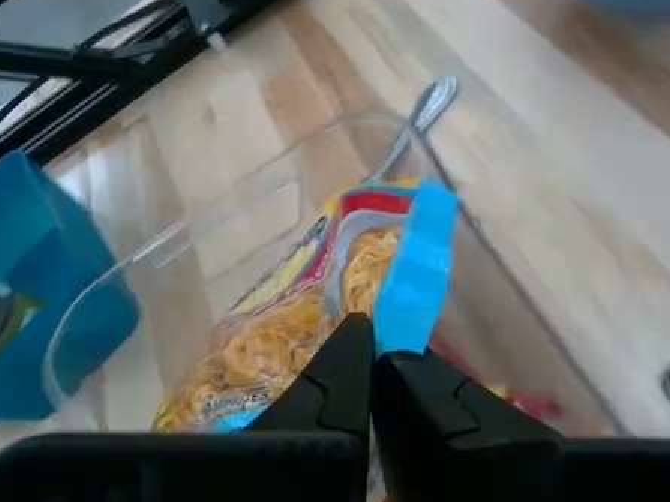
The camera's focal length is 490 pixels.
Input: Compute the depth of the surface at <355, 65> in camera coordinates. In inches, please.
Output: Approximately 14.1 in
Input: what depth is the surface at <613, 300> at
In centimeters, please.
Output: Approximately 21.6 cm
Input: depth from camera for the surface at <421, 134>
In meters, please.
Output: Approximately 0.303 m
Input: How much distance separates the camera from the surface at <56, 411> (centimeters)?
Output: Approximately 32.5 cm
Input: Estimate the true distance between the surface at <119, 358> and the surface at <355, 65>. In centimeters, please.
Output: Approximately 26.6 cm
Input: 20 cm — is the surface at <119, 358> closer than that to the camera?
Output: No
